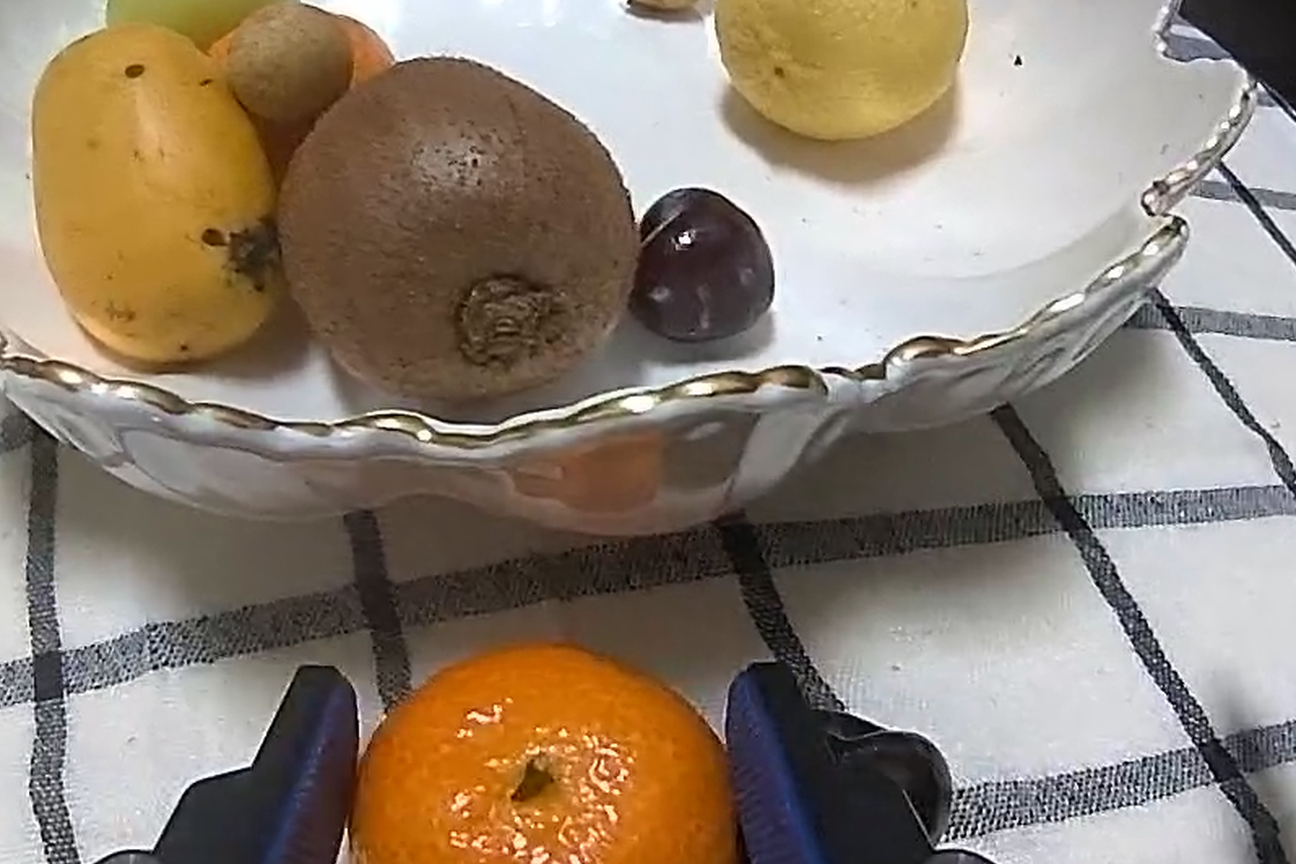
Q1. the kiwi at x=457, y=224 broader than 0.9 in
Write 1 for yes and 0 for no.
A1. 1

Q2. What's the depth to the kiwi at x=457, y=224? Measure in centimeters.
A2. around 13.8 cm

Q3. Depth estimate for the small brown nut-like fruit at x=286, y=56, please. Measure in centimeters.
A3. around 15.6 cm

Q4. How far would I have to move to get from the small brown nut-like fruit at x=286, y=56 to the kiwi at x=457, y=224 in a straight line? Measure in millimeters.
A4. around 50 mm

